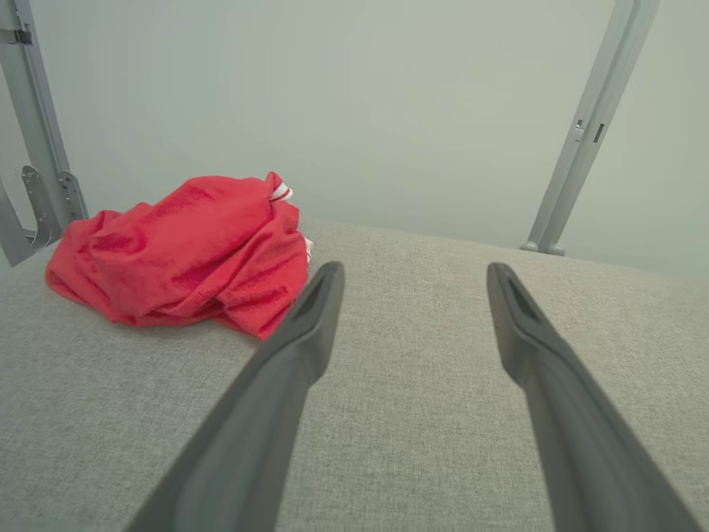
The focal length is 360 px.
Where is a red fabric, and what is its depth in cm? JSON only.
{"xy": [192, 259], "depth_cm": 23.9}
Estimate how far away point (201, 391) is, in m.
0.218
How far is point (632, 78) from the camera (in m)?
0.622
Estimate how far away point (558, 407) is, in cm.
6.5
